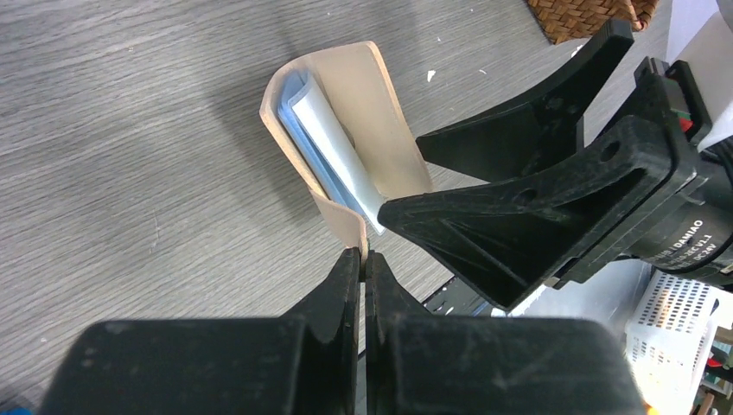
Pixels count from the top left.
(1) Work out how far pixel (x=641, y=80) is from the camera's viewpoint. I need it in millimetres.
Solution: Around 145 millimetres.
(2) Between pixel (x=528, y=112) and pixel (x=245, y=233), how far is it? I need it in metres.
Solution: Around 0.176 metres.
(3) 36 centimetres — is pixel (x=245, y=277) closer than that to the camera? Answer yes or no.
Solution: Yes.
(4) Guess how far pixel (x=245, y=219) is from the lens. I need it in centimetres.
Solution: Around 22.7 centimetres.
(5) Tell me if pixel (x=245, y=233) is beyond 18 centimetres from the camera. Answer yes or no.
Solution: Yes.
